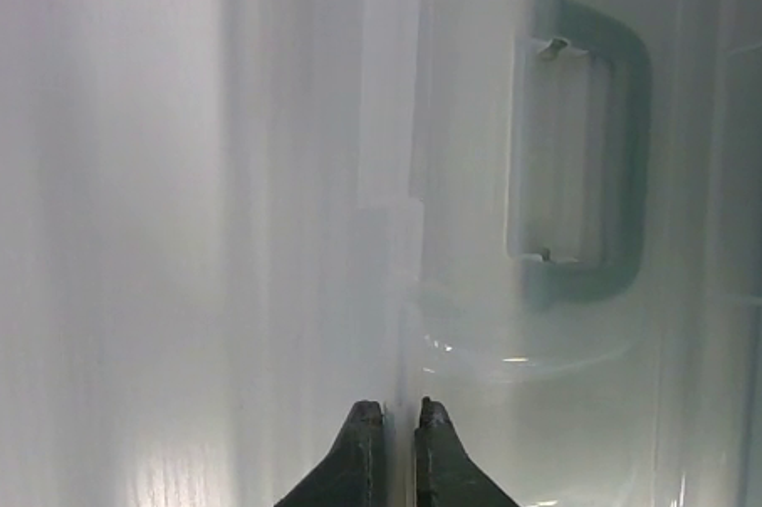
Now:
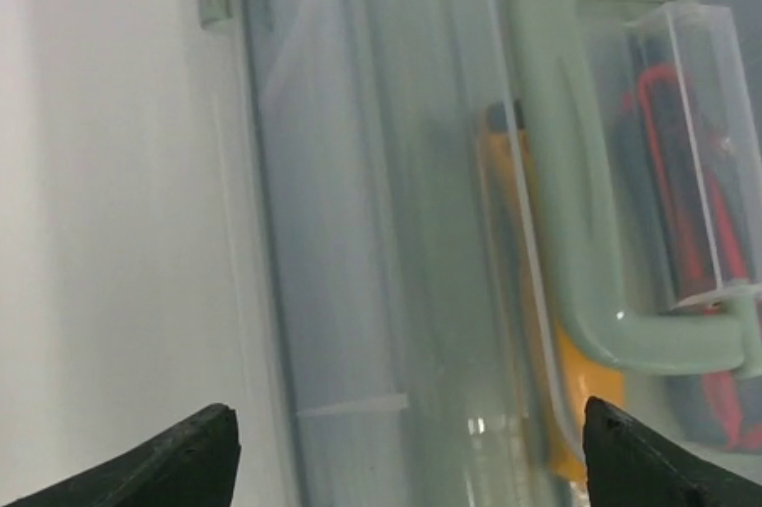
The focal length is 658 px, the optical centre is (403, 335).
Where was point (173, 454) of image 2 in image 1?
on the gripper
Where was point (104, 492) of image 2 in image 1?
on the gripper
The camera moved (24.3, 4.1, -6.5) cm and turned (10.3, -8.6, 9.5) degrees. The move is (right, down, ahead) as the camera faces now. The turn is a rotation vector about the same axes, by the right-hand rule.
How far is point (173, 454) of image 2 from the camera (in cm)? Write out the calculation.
Match in image 1: it moves with the camera, so can't triangulate
Depth by eye ≈ 11.1 cm
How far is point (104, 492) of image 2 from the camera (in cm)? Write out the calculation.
Match in image 1: it moves with the camera, so can't triangulate
Depth by eye ≈ 9.3 cm
